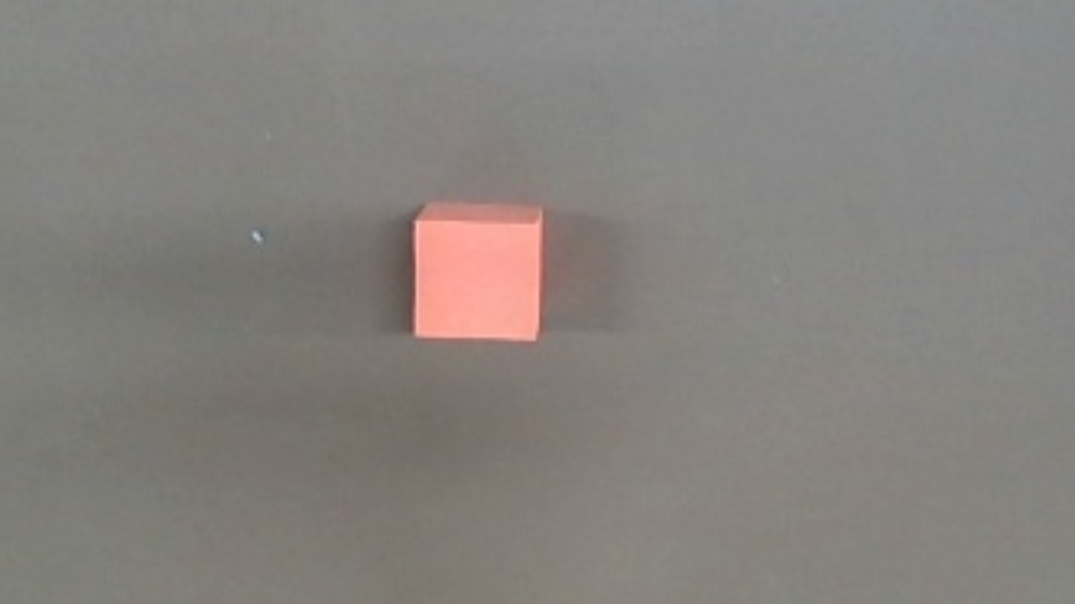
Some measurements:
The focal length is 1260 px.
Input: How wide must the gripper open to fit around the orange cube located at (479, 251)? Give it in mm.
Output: 61 millimeters.
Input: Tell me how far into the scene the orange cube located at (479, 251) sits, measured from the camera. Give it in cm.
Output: 62.5 centimeters.
